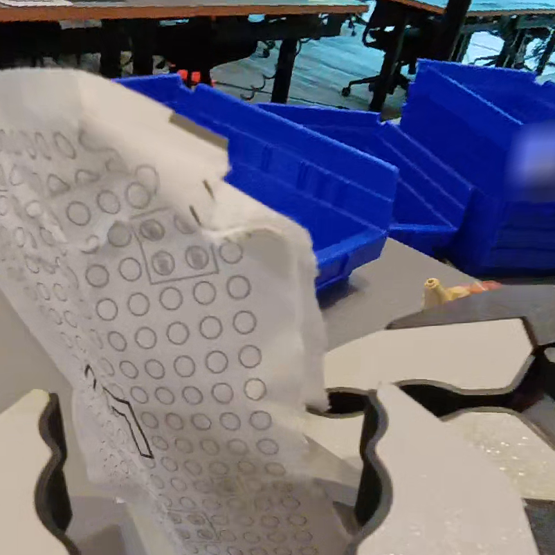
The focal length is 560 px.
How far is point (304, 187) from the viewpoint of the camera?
59.0 centimetres

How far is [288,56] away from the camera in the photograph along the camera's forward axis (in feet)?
10.94

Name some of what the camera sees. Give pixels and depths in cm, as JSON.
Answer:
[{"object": "bag", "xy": [165, 340], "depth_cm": 14.3}]

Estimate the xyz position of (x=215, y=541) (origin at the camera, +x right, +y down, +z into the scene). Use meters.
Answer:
(-0.021, 0.091, 0.174)

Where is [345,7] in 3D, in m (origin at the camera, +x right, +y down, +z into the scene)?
(0.282, -1.158, 3.057)

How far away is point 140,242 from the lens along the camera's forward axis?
0.14 metres

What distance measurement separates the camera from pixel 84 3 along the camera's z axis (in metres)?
1.96

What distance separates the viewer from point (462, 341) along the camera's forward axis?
0.18 m

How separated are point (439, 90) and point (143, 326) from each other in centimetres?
82.1

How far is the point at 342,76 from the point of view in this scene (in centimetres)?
544.6

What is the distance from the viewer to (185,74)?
318.1cm

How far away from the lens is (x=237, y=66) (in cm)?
521.5
